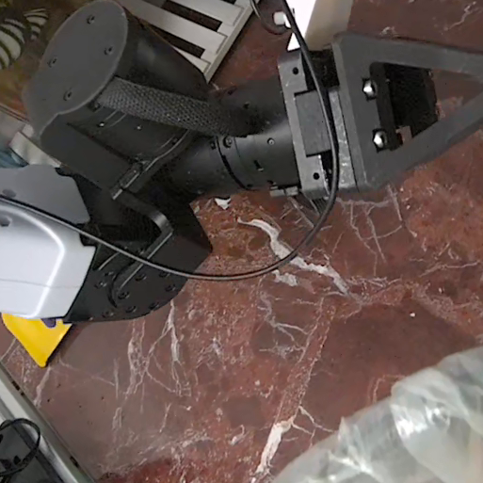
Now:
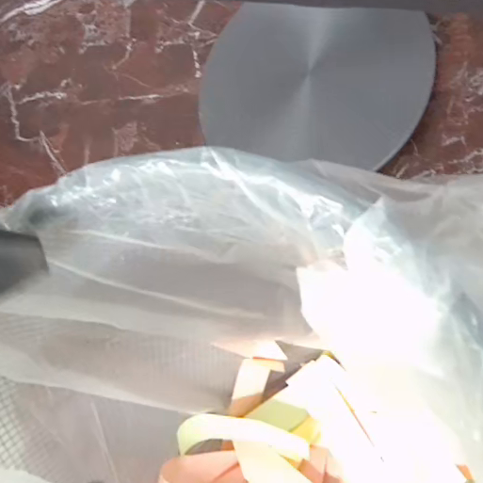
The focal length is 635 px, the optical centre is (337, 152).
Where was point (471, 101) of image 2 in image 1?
out of view
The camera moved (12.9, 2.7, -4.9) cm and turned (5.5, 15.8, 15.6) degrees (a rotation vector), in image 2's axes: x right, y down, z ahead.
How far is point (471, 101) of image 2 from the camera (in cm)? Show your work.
Match in image 1: out of view, so can't triangulate
Depth ≈ 46.5 cm
